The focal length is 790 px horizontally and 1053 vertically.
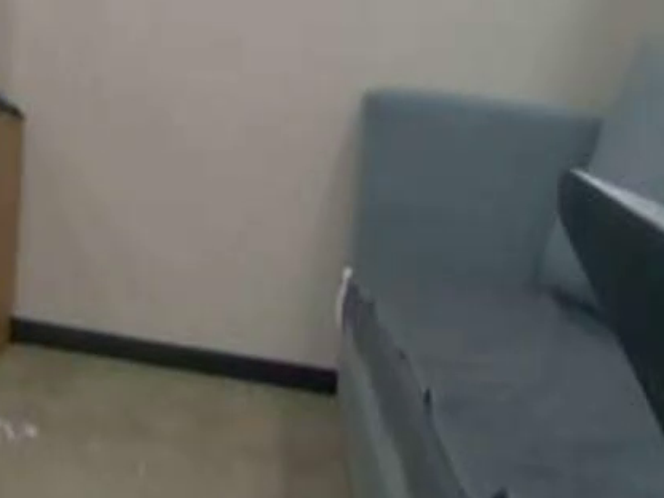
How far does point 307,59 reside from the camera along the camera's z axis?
1.928 meters

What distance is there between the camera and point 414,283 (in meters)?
1.552

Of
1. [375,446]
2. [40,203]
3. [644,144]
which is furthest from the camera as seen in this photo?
[40,203]

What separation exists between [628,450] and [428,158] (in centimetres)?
95.7

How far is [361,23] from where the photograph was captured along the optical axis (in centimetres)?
193.0

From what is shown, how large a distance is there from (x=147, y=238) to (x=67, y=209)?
0.210 meters

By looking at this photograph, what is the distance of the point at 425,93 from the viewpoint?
1826 mm

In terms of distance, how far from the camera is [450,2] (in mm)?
1943

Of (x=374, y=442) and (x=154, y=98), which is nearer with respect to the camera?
(x=374, y=442)

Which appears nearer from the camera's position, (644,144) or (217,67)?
(644,144)

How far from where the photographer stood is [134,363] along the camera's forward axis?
6.439 feet

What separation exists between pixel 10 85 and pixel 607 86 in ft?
4.788

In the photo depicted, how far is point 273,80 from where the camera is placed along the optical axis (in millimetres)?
1927

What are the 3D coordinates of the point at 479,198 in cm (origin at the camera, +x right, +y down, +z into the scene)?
(31.2, -8.8, 180.7)

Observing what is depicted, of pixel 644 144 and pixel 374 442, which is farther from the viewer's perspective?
pixel 644 144

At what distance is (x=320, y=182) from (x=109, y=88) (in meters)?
0.553

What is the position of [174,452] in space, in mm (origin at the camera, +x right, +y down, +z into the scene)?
(-314, 301, 1567)

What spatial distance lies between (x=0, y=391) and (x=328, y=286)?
2.638ft

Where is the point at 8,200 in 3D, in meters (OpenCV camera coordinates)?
(-0.772, -0.082, 1.787)

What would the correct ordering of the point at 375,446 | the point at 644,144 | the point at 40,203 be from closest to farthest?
1. the point at 375,446
2. the point at 644,144
3. the point at 40,203

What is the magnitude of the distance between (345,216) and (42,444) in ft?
2.785

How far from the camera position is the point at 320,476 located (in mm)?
1601

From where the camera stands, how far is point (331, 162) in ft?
6.449
